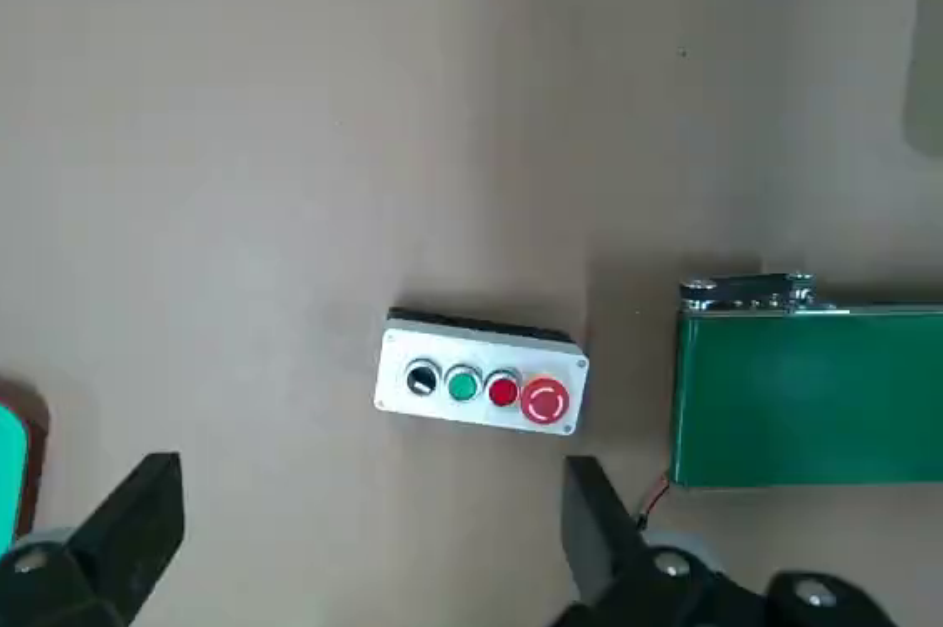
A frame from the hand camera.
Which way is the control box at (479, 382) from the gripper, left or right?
right

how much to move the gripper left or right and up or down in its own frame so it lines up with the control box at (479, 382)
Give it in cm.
right by 5.7, then down by 9.8

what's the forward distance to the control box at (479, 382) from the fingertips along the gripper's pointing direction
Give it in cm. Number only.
36.0

